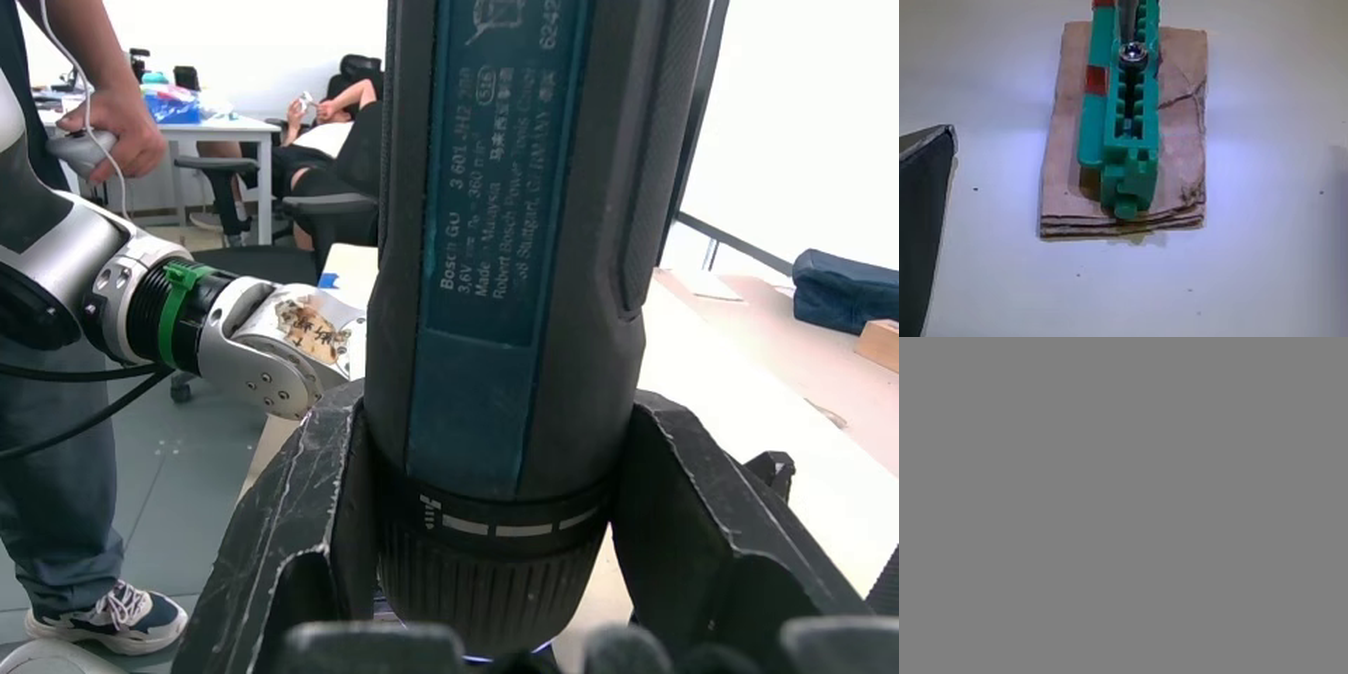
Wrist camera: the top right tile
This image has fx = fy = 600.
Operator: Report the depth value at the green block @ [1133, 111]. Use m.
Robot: Around 0.097 meters.
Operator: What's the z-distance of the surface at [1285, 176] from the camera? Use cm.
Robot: The depth is 10.5 centimeters.
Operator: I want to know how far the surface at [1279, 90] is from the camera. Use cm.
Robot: 11.7 centimeters, roughly.
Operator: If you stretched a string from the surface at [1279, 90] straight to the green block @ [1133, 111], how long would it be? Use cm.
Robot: About 3.5 centimeters, straight-line.
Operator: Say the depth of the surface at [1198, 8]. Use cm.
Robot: That's 13.1 centimeters.
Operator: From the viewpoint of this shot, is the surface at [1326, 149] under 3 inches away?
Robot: no
